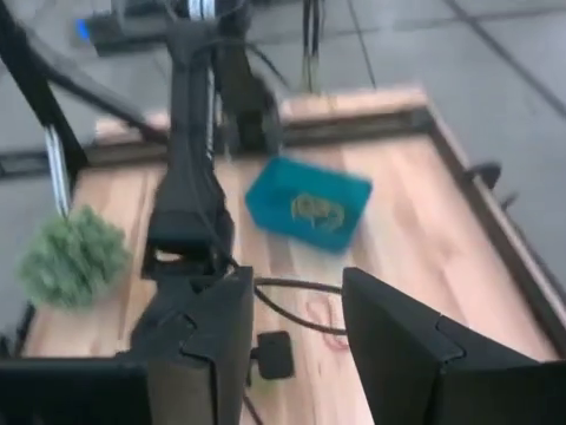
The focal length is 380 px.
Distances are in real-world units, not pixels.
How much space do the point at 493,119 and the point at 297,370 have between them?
7.383 feet

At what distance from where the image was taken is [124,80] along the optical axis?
2.634 metres

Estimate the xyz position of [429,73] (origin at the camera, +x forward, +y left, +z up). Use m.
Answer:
(2.616, -0.981, 0.931)

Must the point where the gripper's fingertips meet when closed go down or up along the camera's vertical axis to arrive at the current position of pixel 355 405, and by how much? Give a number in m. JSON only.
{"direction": "down", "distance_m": 0.219}

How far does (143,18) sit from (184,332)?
123.8 centimetres

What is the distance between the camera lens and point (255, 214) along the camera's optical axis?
0.623 m

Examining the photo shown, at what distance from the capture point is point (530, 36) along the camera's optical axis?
289.4 centimetres

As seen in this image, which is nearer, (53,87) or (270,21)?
(53,87)

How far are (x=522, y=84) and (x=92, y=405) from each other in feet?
9.869

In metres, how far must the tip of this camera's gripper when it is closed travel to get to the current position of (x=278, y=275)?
0.494

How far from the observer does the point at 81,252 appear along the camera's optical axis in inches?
19.24

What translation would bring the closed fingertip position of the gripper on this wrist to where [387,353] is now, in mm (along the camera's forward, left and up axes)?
(-31, -16, -9)

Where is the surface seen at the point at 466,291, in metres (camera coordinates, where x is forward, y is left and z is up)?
(0.575, -0.269, -0.116)

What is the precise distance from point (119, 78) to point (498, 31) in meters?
2.840

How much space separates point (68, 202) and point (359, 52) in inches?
103.01

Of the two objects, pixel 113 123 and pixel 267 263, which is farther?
pixel 113 123

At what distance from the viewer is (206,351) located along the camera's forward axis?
0.060m

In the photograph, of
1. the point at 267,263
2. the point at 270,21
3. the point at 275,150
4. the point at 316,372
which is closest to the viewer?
the point at 316,372

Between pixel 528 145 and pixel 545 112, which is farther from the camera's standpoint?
pixel 545 112

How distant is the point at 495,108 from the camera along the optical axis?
2339 mm

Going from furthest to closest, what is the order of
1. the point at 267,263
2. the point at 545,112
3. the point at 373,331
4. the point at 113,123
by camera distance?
the point at 545,112 → the point at 113,123 → the point at 267,263 → the point at 373,331

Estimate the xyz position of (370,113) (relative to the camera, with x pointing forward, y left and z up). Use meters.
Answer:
(0.835, -0.188, 0.212)

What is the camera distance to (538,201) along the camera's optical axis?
184.0cm

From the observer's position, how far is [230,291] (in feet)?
0.284

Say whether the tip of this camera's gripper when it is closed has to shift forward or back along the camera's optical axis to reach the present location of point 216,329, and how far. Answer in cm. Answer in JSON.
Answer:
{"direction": "back", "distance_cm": 4.2}

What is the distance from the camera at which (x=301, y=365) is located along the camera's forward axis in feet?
1.663

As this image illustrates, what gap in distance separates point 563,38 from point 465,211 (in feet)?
9.937
